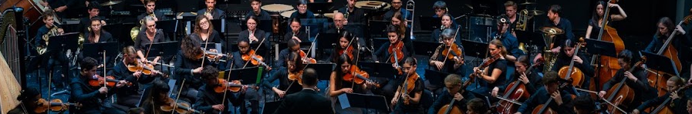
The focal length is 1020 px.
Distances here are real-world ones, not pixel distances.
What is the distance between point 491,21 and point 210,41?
4.14 m

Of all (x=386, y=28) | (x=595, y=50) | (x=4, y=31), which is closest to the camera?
(x=4, y=31)

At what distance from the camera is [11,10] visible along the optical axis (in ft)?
25.5

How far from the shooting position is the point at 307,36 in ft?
42.2

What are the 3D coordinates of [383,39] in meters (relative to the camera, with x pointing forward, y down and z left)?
(11.88, -0.20, -0.43)

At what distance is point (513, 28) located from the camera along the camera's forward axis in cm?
1300

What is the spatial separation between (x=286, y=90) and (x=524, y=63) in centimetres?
238

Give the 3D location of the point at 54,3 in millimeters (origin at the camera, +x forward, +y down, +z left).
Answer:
(15763, -823, 4475)

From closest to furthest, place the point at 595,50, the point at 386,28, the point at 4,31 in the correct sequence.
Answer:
the point at 4,31, the point at 595,50, the point at 386,28

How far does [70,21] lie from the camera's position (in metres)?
13.8

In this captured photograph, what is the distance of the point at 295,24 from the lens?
41.1 ft

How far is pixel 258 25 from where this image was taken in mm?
12808

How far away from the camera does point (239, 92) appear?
10.1 metres

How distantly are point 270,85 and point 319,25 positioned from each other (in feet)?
9.25

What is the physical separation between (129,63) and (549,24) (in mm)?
5205

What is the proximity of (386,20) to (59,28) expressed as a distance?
13.7 feet

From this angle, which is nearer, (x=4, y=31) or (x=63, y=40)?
(x=4, y=31)

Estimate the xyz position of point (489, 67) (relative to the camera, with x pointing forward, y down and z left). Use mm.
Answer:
(10463, 107, -1468)

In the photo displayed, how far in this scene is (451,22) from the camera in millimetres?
13020

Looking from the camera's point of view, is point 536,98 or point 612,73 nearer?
point 536,98

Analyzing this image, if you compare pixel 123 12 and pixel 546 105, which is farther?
pixel 123 12

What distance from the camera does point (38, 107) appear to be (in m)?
8.92

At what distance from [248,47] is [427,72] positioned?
231 centimetres
